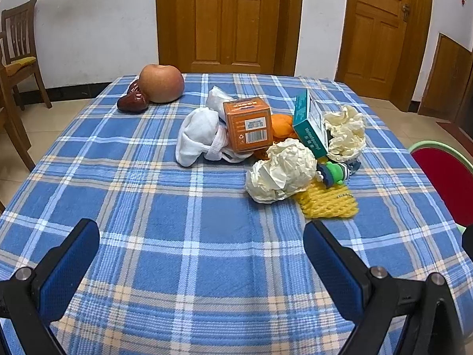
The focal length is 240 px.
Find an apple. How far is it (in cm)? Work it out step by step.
Pixel: (161, 82)
Edges: (138, 83), (184, 83)
Span in pixels = 184 − 138 = 46 px
Actual span ≈ 7.4 cm
Distance from the camera = focal length × actual span ÷ span in pixels = 240 × 7.4 ÷ 46 = 38.6 cm
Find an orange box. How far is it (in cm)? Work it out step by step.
Pixel: (248, 116)
Edges: (227, 128), (270, 120)
Span in pixels = √((270 − 227)² + (128 − 120)²) = 44 px
Actual span ≈ 4.4 cm
Distance from the camera = focal length × actual span ÷ span in pixels = 240 × 4.4 ÷ 44 = 24.0 cm
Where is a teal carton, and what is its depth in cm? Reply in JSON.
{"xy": [310, 129], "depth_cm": 22.8}
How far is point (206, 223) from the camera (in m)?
0.205
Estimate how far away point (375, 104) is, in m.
1.767
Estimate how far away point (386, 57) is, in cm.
164.0
